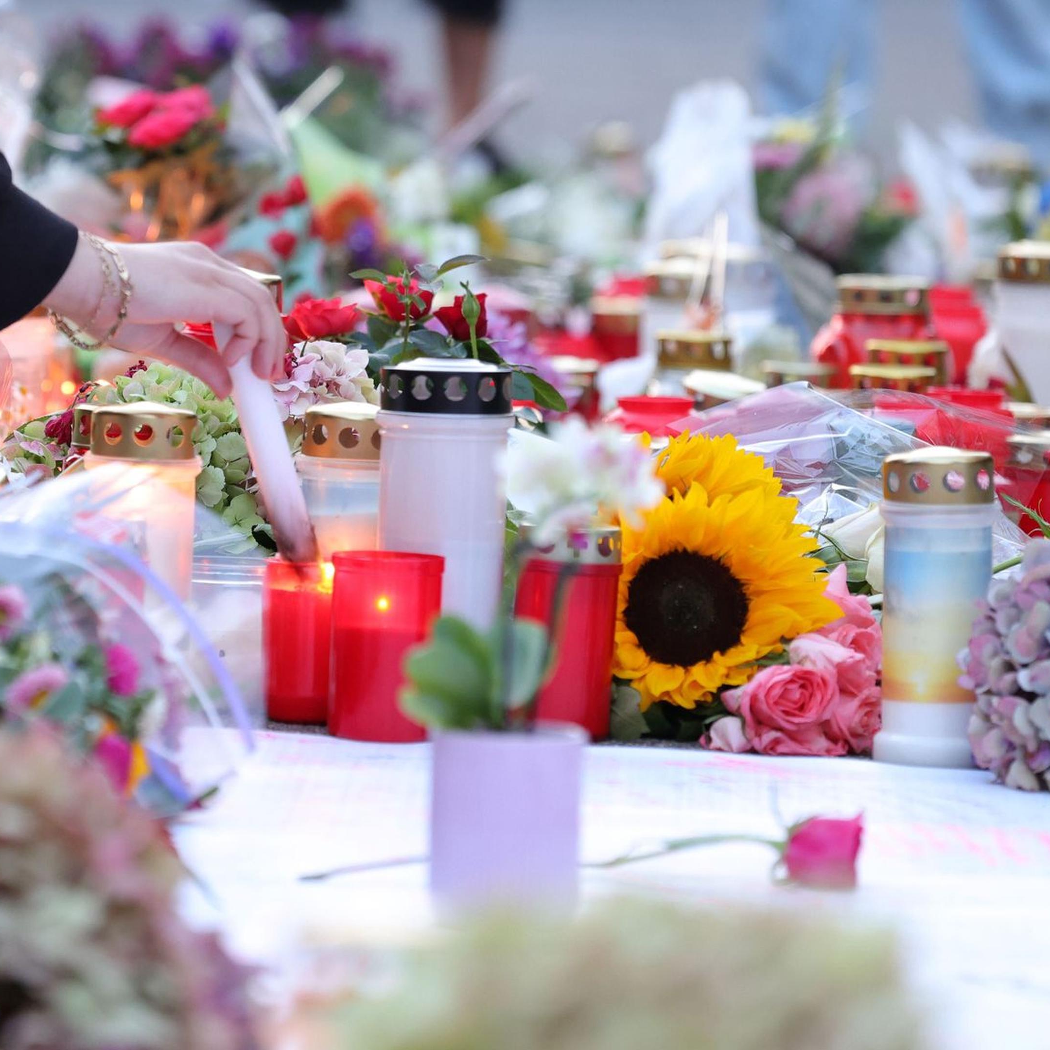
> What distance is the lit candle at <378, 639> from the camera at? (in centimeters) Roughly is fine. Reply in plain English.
The range from the camera to the lit candle at <378, 639> is 168 cm.
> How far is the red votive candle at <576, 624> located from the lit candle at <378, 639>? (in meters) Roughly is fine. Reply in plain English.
The real-world distance between the red votive candle at <576, 624> and the lit candle at <378, 639> is approximately 0.11 m.
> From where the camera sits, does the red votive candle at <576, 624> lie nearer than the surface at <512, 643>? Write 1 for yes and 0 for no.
0
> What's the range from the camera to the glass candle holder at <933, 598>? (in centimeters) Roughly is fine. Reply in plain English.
The camera sees the glass candle holder at <933, 598> at a depth of 166 cm.
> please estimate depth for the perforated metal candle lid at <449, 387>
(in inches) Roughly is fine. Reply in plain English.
From the viewpoint of this photo, the perforated metal candle lid at <449, 387> is 66 in away.
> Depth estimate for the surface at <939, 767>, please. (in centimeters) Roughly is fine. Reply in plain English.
The estimated depth of the surface at <939, 767> from the camera is 168 cm.
